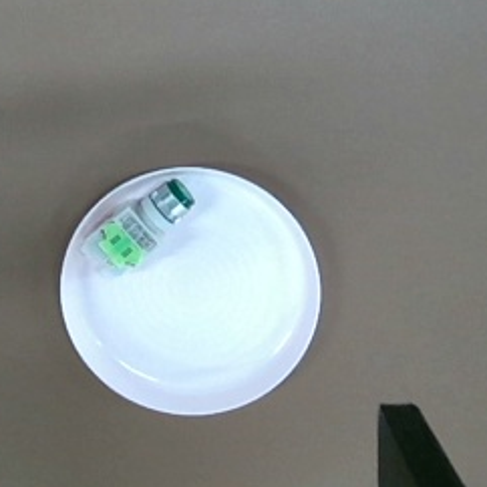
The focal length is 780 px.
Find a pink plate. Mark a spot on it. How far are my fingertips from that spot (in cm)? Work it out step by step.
Where the fingertips would meet: pixel (148, 421), depth: about 16.4 cm
Pink plate: pixel (218, 339), depth: about 56.8 cm
Ahead = object depth - fingertip depth = 56.8 - 16.4 = 40.4 cm
Right of the fingertips: about 2.4 cm
Down from the fingertips: about 8.7 cm
Straight-line distance = sqrt(ahead^2 + right^2 + down^2) = sqrt(40.4^2 + 2.4^2 + 8.7^2) = 41.4 cm
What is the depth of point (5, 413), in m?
0.588
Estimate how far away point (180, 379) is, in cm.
57.2
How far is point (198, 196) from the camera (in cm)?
54.9
